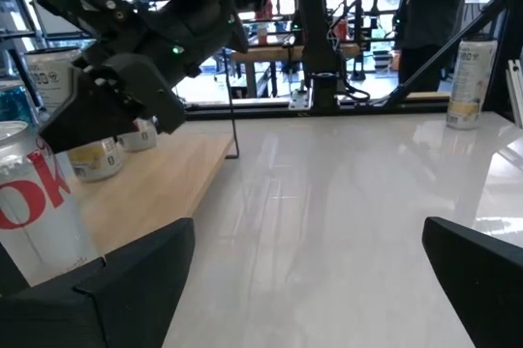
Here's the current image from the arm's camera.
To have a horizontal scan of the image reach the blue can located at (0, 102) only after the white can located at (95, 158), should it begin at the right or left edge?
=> right
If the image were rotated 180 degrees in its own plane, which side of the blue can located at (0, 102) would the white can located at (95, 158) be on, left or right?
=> left
